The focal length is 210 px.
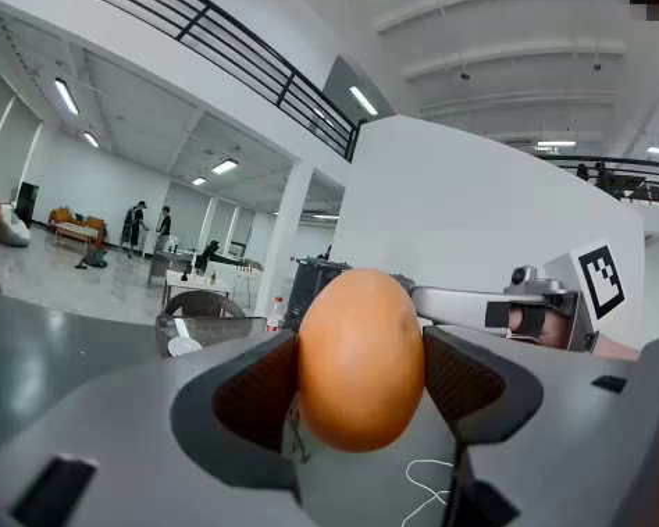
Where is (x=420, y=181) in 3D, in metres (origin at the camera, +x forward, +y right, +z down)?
(2.414, 1.176, -1.052)

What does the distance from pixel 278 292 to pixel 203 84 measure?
2579 millimetres

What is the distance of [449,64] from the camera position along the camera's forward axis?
114.38 inches

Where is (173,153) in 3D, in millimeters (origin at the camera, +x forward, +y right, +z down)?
(3704, -3492, -2225)

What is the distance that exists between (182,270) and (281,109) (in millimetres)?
3517

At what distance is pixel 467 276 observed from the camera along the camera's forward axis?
1.963 m

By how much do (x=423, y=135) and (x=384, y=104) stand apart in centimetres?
237.7

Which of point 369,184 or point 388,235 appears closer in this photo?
point 388,235

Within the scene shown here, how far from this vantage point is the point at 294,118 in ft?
7.775

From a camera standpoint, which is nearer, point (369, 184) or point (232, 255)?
point (369, 184)

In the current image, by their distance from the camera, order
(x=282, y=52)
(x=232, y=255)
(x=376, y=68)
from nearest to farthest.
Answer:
(x=282, y=52) < (x=376, y=68) < (x=232, y=255)

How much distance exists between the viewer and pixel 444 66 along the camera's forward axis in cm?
299.3

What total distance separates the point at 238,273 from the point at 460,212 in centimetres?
436.3

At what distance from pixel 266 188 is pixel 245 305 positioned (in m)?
2.824

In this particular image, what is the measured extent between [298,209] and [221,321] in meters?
1.999

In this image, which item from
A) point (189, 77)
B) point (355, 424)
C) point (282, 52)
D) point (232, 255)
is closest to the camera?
point (355, 424)

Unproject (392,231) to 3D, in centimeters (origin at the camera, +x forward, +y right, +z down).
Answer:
(262.0, 82.1, -40.7)

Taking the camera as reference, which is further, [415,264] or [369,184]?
[369,184]

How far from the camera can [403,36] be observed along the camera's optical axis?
2.766m

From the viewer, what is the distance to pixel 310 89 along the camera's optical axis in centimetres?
259.7

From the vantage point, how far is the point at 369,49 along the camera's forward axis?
294.7 centimetres

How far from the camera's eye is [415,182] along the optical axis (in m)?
2.467

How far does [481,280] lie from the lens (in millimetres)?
1863
